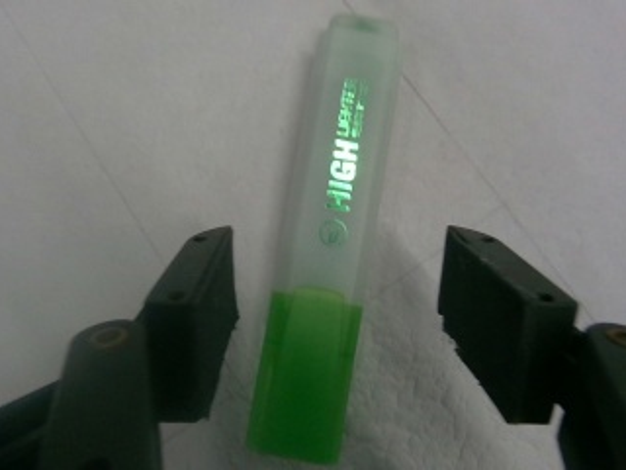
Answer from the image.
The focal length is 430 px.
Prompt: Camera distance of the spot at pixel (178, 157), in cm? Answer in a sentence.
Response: The distance between the lens and the spot at pixel (178, 157) is 12.5 centimetres.

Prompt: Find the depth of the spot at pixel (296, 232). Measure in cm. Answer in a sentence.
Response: The spot at pixel (296, 232) has a depth from the camera of 10.9 centimetres.

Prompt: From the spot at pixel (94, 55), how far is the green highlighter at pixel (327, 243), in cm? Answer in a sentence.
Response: The direct distance between the spot at pixel (94, 55) and the green highlighter at pixel (327, 243) works out to 9.4 centimetres.

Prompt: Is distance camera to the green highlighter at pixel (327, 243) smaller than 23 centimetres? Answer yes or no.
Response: yes

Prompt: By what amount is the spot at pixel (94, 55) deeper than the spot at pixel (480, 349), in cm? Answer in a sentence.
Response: The spot at pixel (94, 55) is farther from the camera than the spot at pixel (480, 349) by 4.6 centimetres.

